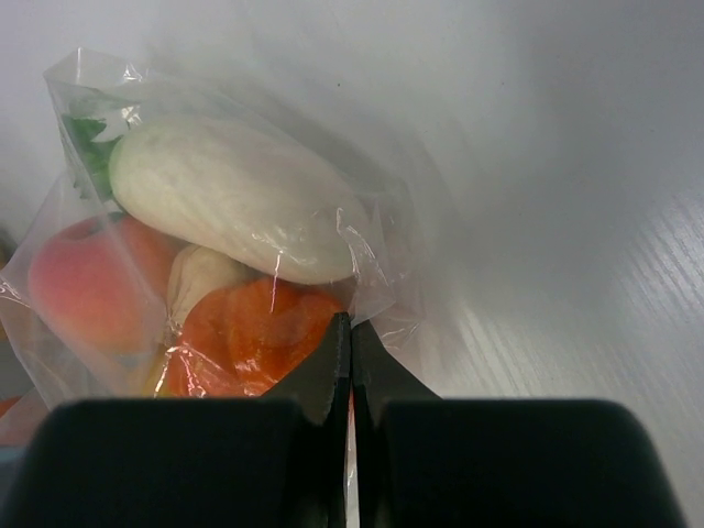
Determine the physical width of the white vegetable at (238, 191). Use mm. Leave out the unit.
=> 50
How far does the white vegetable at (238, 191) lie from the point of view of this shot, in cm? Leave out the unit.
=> 15.3
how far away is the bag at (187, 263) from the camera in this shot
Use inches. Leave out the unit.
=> 6.5
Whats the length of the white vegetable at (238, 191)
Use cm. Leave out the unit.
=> 10.4
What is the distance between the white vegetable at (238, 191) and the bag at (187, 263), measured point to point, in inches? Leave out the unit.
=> 1.5
